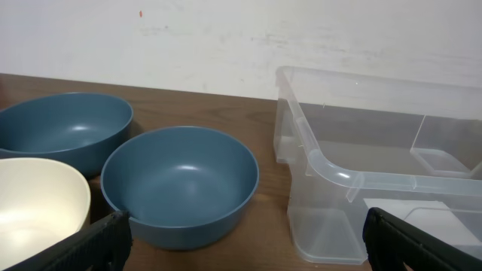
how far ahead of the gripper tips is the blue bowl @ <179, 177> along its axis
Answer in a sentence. The gripper's remaining advance to be level with the blue bowl @ <179, 177> is 0.211 m.
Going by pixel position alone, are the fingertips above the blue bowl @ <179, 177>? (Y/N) N.
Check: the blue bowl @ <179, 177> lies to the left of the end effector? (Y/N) Y
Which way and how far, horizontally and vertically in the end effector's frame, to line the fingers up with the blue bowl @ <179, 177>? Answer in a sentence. To line the gripper up with the blue bowl @ <179, 177> in its own frame, it should move 0.089 m left and 0.130 m down.
